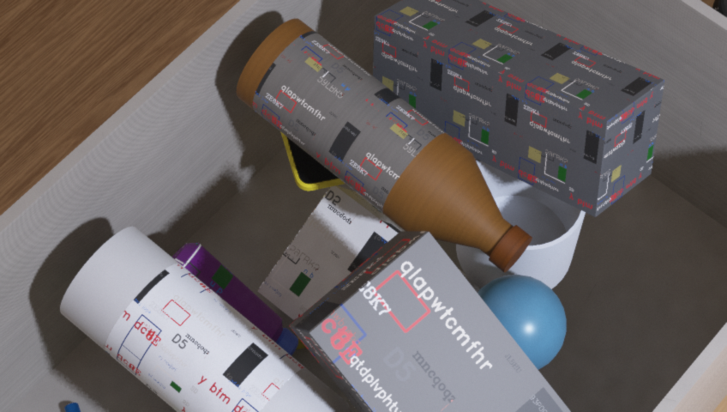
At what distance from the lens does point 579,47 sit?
1.123 meters

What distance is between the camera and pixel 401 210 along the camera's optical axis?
1.099 meters

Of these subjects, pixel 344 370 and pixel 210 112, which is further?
pixel 210 112

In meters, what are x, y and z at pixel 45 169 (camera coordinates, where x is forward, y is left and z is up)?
(2.174, 0.416, 0.048)

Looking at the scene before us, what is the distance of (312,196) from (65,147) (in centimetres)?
94.5

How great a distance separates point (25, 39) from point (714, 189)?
1252 mm

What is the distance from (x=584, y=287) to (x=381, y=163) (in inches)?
10.22

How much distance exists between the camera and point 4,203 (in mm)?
2148

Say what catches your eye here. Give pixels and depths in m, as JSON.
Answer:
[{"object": "bottle", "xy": [375, 142], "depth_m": 1.097}]

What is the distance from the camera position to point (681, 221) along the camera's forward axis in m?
1.311

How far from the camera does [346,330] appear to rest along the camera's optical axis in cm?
101.0

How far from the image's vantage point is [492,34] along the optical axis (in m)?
1.134

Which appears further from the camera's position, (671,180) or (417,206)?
(671,180)

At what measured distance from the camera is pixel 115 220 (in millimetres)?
1172

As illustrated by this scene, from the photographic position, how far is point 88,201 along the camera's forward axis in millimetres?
1122

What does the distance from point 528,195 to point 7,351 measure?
39.3cm

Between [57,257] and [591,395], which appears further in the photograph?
[591,395]

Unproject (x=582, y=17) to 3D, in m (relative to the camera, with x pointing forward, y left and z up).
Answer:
(1.244, -0.164, 0.141)
